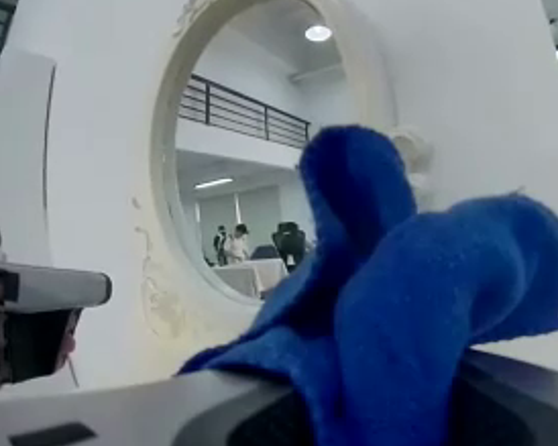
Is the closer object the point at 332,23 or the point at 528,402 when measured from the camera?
the point at 528,402

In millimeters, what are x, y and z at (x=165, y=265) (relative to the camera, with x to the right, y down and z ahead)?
(-227, 85, 641)

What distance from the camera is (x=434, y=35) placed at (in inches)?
12.82

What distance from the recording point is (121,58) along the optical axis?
2.773 ft

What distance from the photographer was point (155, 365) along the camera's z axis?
29.01 inches

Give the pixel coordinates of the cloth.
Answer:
[418,302]

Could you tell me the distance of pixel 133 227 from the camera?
2.653 ft

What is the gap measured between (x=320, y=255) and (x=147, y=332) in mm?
760

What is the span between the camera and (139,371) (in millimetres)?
862

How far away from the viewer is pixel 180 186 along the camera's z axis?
0.72m

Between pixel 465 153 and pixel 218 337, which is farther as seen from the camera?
pixel 218 337

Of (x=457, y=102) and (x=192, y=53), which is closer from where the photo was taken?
(x=457, y=102)

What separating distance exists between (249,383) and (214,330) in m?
0.55

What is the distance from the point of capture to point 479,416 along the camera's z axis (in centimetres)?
6.2

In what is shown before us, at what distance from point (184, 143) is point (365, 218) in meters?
0.69

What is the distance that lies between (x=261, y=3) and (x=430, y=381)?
66.9cm

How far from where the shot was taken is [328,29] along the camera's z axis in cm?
39.9

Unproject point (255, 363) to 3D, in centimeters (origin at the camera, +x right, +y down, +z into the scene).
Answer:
(-0.8, 3.9, 8.7)
